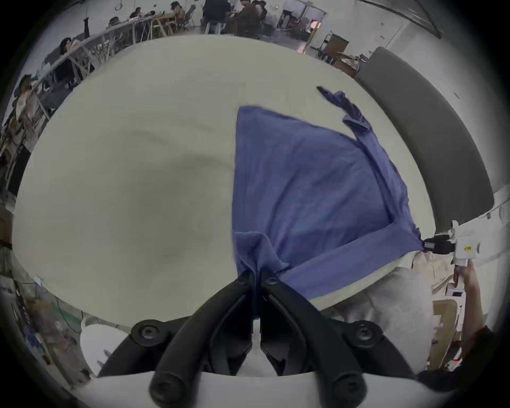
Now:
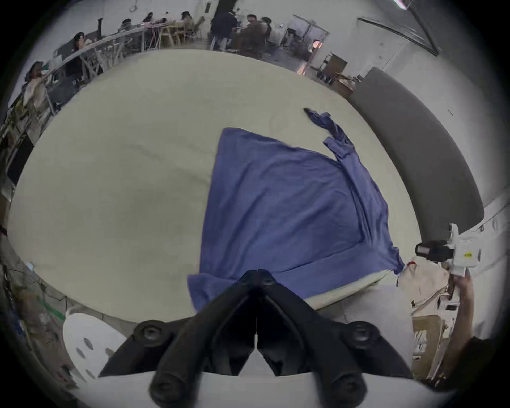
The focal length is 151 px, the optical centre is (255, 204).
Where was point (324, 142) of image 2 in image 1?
[343, 121]
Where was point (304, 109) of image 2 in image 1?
[318, 88]
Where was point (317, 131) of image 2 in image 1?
[334, 109]
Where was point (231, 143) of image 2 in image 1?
[252, 122]
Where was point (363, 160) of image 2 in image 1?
[380, 139]
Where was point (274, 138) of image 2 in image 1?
[294, 117]
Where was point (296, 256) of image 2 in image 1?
[332, 242]
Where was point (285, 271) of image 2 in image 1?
[323, 259]
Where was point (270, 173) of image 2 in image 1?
[296, 153]
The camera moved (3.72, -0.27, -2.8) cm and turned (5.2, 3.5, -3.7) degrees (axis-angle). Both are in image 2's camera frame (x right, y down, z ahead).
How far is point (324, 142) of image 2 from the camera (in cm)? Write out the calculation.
In image 1: (343, 121)
Lens distortion: too large to triangulate
Estimated depth ≈ 45.3 cm
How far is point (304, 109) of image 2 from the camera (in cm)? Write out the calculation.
In image 1: (318, 88)
Lens distortion: too large to triangulate
Estimated depth ≈ 52.5 cm
